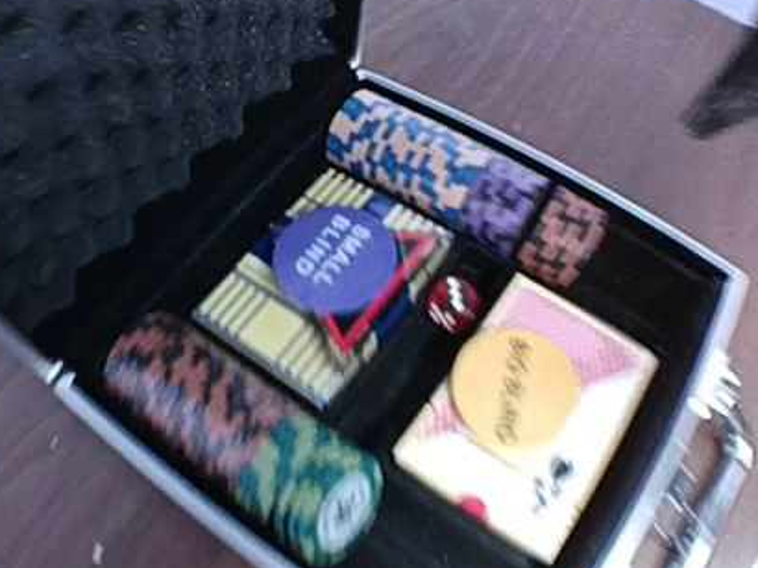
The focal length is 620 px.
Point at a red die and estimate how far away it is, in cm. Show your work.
Position in the image: (453, 308)
Edge pixels: (431, 293), (476, 315)
Size in the image = √((476 − 431)² + (315 − 293)²) = 50 px
Real size ≈ 2.0 cm
Depth = focal length × real size / size in the image = 620 × 2.0 / 50 = 24.8 cm
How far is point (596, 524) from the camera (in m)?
0.194
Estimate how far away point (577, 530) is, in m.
0.196
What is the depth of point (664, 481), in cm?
19.3
